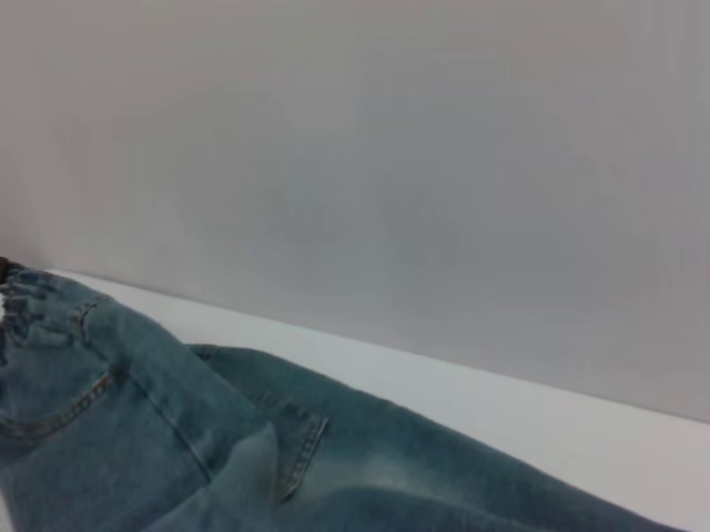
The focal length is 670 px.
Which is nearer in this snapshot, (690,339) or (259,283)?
(690,339)

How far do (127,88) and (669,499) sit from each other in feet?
1.656

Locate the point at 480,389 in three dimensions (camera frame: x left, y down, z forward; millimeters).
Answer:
(-80, 83, 457)

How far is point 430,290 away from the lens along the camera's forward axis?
1.547ft

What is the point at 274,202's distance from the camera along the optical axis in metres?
0.531

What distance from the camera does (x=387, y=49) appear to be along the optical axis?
0.402m

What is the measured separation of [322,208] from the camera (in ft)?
1.642

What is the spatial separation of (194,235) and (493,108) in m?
0.340

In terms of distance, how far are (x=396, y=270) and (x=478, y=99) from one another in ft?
0.486

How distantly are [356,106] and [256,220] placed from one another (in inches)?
6.30

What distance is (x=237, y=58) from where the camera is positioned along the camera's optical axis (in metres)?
0.481

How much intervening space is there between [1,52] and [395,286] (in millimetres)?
483

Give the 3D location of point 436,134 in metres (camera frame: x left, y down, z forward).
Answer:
(-0.045, -0.081, 0.407)

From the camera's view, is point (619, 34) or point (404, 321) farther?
point (404, 321)

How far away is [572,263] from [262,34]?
10.01 inches

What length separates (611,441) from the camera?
0.388m

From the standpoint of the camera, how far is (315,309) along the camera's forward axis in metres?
0.564

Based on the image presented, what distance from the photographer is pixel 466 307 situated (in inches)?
18.06

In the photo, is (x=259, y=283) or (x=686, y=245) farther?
(x=259, y=283)

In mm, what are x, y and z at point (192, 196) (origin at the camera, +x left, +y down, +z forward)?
(150, -63, 595)

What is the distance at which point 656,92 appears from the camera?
0.322 meters
